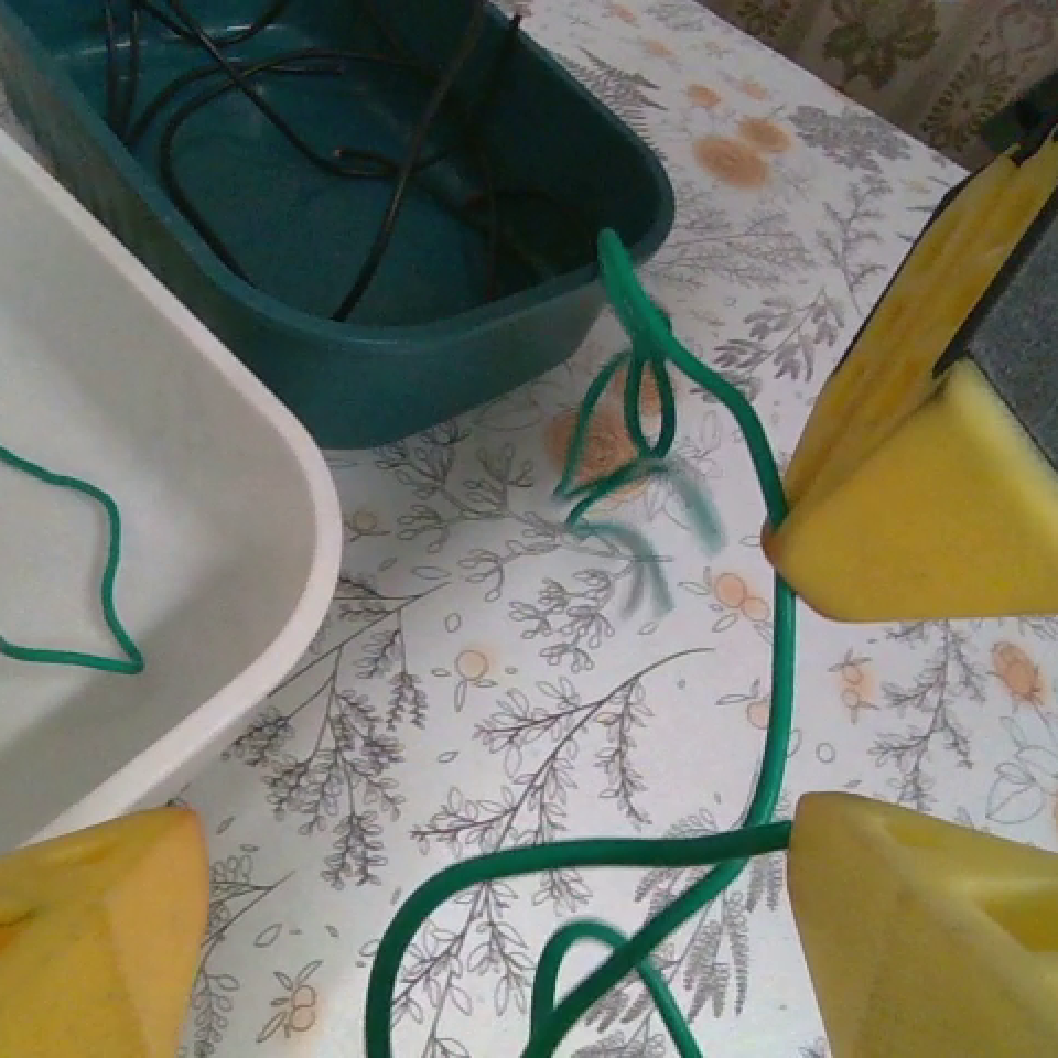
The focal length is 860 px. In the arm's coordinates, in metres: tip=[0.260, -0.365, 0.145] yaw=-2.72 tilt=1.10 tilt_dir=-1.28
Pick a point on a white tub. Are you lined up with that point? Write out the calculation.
White tub: at (258, 452)
Spot straight below the gripper: (361, 1000)
Gap right in the image ≈ -0.038 m
Gap up in the image ≈ 0.105 m
Image right, in the arm's axes = (cos(yaw), sin(yaw)) = (cos(-2.72), sin(-2.72)) = (-0.912, -0.409)
Image up, in the arm's axes = (-sin(yaw), cos(yaw)) = (0.409, -0.912)
Move = gap right * image right + gap up * image up = -0.038 * (-0.912, -0.409) + 0.105 * (0.409, -0.912) = (0.078, -0.080) m
Goal = tip + move = (0.260, -0.365) + (0.078, -0.080) = (0.338, -0.445) m
Length of the move = sqrt(0.078^2 + (-0.080)^2) = 0.112 m
Lined up (within 0.02 m)? 0.112 >= 0.02, so no
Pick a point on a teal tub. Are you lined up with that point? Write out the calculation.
Teal tub: at (474, 380)
Spot straight below the gripper: (361, 1000)
Gap right in the image ≈ 0.018 m
Gap up in the image ≈ 0.164 m
Image right, in the arm's axes = (cos(yaw), sin(yaw)) = (cos(-2.72), sin(-2.72)) = (-0.912, -0.409)
Image up, in the arm's axes = (-sin(yaw), cos(yaw)) = (0.409, -0.912)
Move = gap right * image right + gap up * image up = 0.018 * (-0.912, -0.409) + 0.164 * (0.409, -0.912) = (0.051, -0.157) m
Goal = tip + move = (0.260, -0.365) + (0.051, -0.157) = (0.311, -0.522) m
Length of the move = sqrt(0.051^2 + (-0.157)^2) = 0.165 m
Lined up (within 0.02 m)? 0.165 >= 0.02, so no
